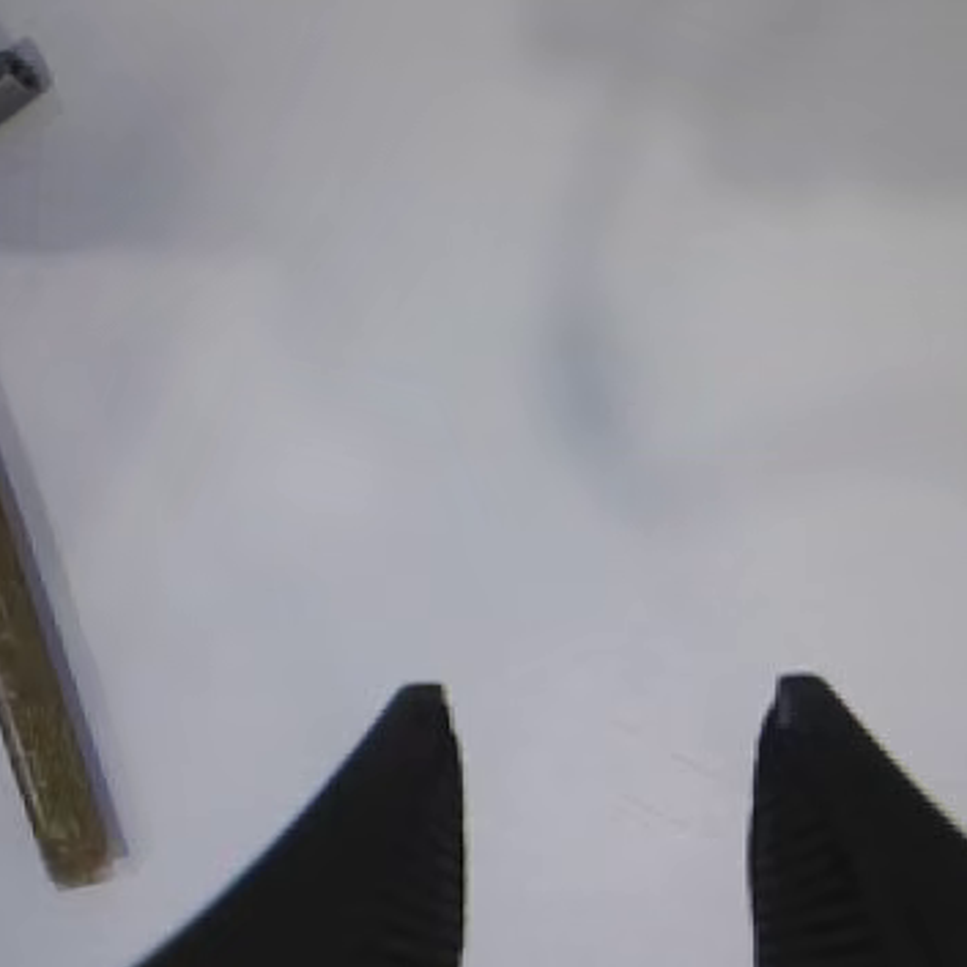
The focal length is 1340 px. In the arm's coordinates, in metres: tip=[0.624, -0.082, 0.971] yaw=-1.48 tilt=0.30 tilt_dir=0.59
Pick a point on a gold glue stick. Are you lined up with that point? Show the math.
Gold glue stick: pixel (6, 625)
Going straight down, the gripper lands at: (700, 423)
Error right in the picture ≈ -0.156 m
Error up in the picture ≈ -0.047 m
Picture right, in the arm's axes = (cos(yaw), sin(yaw)) = (cos(-1.48), sin(-1.48)) = (0.091, -0.996)
Picture up, in the arm's axes = (-sin(yaw), cos(yaw)) = (0.996, 0.091)
Move = error right × picture right + error up × picture up = -0.156 × (0.091, -0.996) + (-0.047) × (0.996, 0.091) = (-0.061, 0.151) m
New position = tip + move = (0.624, -0.082) + (-0.061, 0.151) = (0.563, 0.069) m
Length of the move = √((-0.061)² + 0.151²) = 0.163 m
Lined up (within 0.02 m)? 0.163 ≥ 0.02, so no
